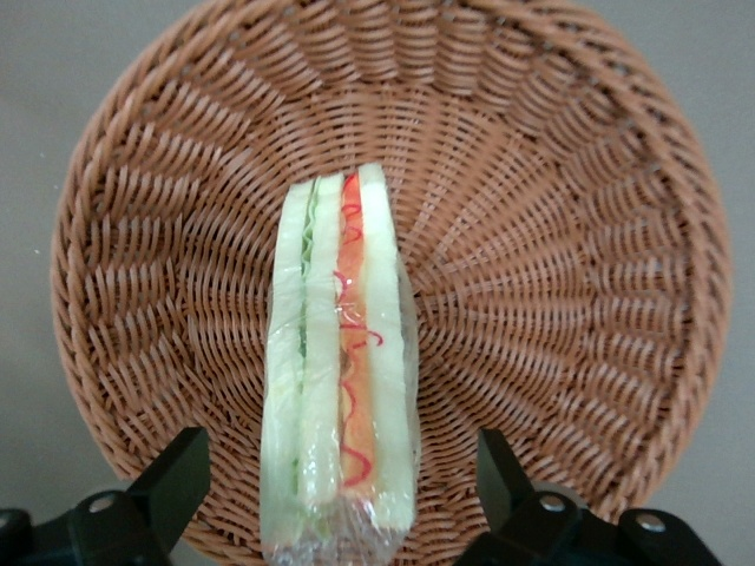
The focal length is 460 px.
Input: Which way is the sandwich at pixel (340, 354) from the hand, and how far along each of the hand's axes? Round it.
Output: Left by 0 cm, then up by 3 cm, then back by 0 cm.
